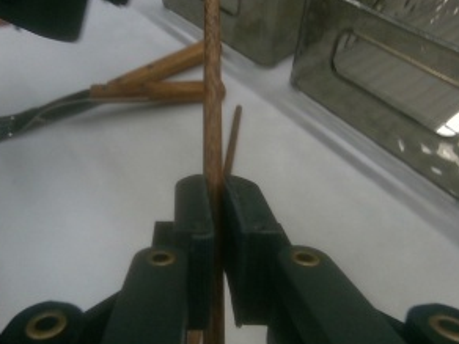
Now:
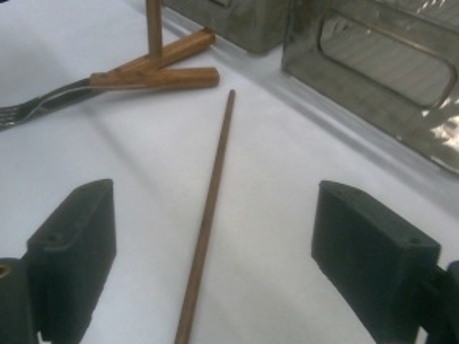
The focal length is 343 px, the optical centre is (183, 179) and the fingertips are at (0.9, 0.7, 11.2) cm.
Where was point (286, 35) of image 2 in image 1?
[297, 49]
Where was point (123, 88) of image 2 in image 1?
[124, 101]
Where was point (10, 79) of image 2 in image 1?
[5, 86]
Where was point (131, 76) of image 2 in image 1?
[132, 87]
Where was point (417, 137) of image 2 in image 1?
[432, 166]
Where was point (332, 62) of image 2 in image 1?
[345, 81]
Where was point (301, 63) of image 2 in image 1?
[310, 78]
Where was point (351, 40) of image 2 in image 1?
[362, 54]
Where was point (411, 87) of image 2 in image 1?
[427, 111]
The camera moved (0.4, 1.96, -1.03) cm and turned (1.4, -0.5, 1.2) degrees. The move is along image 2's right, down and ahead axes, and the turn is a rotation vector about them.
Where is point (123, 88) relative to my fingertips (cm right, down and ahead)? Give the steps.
Match in image 1: (124, 101)
Lens distortion: small
Without the rotation = (124, 101) rotated by (-1.4, 0.5, -1.2) degrees = (126, 111)
Parallax in y = 111 − 88 = 23 px
Pixels from centre = 111 − 179 = -68 px
Depth = (focal length × move down − pixels from centre × move ahead) / parallax = (343 × 1.96 − (-68) × (-1.03)) / 23 = (672.28 − 70.04) / 23 = 602.24 / 23 = 26.2 cm
Right of the camera = (x − centre x) × depth / focal length = (123 − 183) × 26.2 / 343 = -4.6 cm
Down from the camera = (y − centre y) × depth / focal length = (88 − 179) × 26.2 / 343 = -7.0 cm
From the fingertips = (right, down, depth) − fingertips = (-4.6, -7.0, 26.2) − (0.9, 0.7, 11.2) = (-5.5, -7.7, 15.0) cm
Between the fingers? no
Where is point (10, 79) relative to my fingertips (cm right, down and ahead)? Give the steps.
Match in image 1: (5, 86)
Lens distortion: small
Without the rotation = (5, 86) rotated by (-1.4, 0.5, -1.2) degrees = (8, 99)
Parallax in y = 99 − 79 = 20 px
Pixels from centre = 99 − 179 = -80 px
Depth = (focal length × move down − pixels from centre × move ahead) / parallax = (343 × 1.96 − (-80) × (-1.03)) / 20 = (672.28 − 82.4) / 20 = 589.88 / 20 = 29.5 cm
Right of the camera ≈ -15.0 cm
Down from the camera ≈ -8.7 cm
From the fingertips = (right, down, depth) − fingertips = (-15.0, -8.7, 29.5) − (0.9, 0.7, 11.2) = (-15.9, -9.4, 18.3) cm
Between the fingers? no
